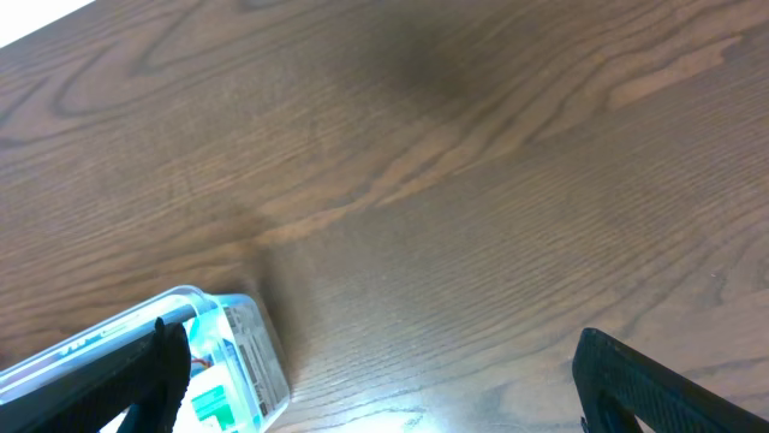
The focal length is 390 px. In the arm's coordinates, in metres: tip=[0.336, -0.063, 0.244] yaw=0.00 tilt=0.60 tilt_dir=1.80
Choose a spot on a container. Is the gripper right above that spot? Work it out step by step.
Container: pixel (236, 397)
Where the gripper would land: (428, 300)
Offset right in the image ≈ -0.141 m
Offset up in the image ≈ -0.071 m
Image right, in the arm's axes = (cos(yaw), sin(yaw)) = (cos(0.00), sin(0.00)) = (1.000, 0.000)
Image up, in the arm's axes = (-sin(yaw), cos(yaw)) = (0.000, 1.000)
Move = offset right × image right + offset up × image up = -0.141 × (1.000, 0.000) + (-0.071) × (0.000, 1.000) = (-0.141, -0.071) m
New position = tip + move = (0.336, -0.063) + (-0.141, -0.071) = (0.195, -0.134) m
Length of the move = √((-0.141)² + (-0.071)²) = 0.158 m
Lined up (within 0.02 m)? 0.158 ≥ 0.02, so no
